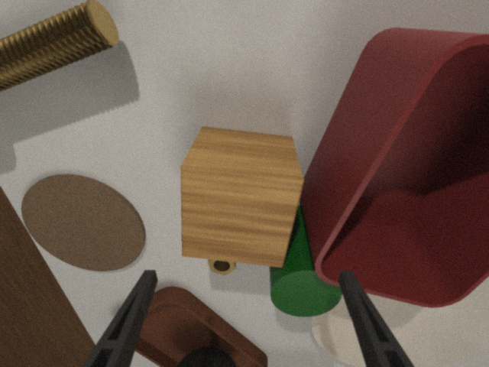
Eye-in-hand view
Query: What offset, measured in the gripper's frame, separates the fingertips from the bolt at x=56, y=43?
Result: 8.6 centimeters to the left, 7.6 centimeters up, 6.3 centimeters forward
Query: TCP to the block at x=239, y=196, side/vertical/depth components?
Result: 0.4 centimeters to the left, 1.6 centimeters up, 3.1 centimeters forward
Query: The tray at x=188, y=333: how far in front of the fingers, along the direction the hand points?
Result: about 8.1 centimeters
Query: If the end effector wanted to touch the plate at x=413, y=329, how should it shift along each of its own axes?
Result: 15.0 centimeters to the right, 15.5 centimeters down, 7.1 centimeters forward
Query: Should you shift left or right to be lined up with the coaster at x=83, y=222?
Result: left
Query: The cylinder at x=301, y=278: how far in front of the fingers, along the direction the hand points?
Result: about 2.5 centimeters
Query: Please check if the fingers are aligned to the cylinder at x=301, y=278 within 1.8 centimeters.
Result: no
